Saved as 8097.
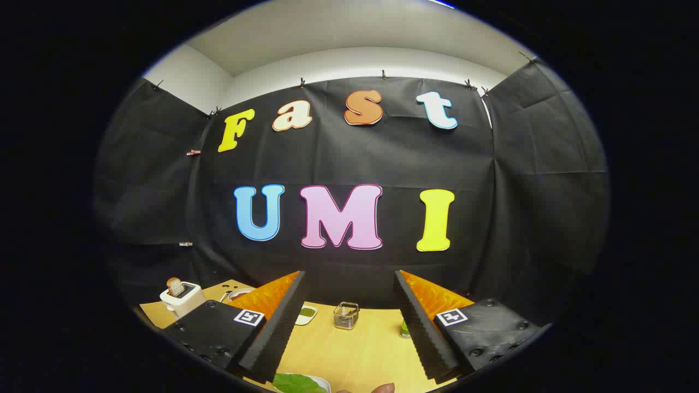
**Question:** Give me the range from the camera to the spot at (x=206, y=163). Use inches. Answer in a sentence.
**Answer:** From where the picture was taken, the spot at (x=206, y=163) is about 35.1 inches away.

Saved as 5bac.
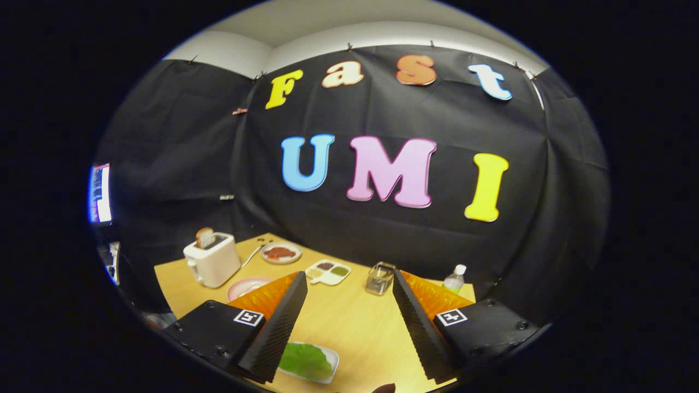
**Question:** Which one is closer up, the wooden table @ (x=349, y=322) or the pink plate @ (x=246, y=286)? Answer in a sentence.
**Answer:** Of the wooden table @ (x=349, y=322) and the pink plate @ (x=246, y=286), nearest the camera position is the wooden table.

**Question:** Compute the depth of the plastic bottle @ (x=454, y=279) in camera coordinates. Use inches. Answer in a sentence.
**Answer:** From the viewpoint of this photo, the plastic bottle @ (x=454, y=279) is 15.3 inches away.

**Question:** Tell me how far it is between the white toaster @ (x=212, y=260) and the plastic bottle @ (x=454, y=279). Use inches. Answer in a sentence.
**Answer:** Measured point to point, the white toaster @ (x=212, y=260) and the plastic bottle @ (x=454, y=279) are 28.8 inches apart.

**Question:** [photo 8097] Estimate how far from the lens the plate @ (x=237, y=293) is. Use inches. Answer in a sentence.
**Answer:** Along the camera's viewing axis, the plate @ (x=237, y=293) is 25.1 inches out.

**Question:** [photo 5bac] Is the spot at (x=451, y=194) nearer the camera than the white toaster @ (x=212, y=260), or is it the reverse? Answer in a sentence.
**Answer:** Weighing the spot at (x=451, y=194) against the white toaster @ (x=212, y=260) for camera distance, the nearer is the white toaster @ (x=212, y=260).

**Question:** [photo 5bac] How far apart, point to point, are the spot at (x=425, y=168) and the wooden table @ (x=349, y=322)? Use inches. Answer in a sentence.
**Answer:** As the crow flies, the spot at (x=425, y=168) to the wooden table @ (x=349, y=322) is 25.8 inches.

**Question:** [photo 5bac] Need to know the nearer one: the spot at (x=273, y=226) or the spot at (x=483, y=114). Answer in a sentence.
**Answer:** For the spot at (x=273, y=226) versus the spot at (x=483, y=114), closer to the camera is the spot at (x=483, y=114).

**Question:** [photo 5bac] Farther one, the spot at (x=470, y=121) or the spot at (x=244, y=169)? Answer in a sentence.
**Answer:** When the spot at (x=470, y=121) and the spot at (x=244, y=169) are compared by camera distance, the farther is the spot at (x=244, y=169).

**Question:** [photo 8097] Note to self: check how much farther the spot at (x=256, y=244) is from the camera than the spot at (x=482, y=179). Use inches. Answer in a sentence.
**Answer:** Relative to the camera, the spot at (x=256, y=244) is deeper than the spot at (x=482, y=179) by 4.3 inches.

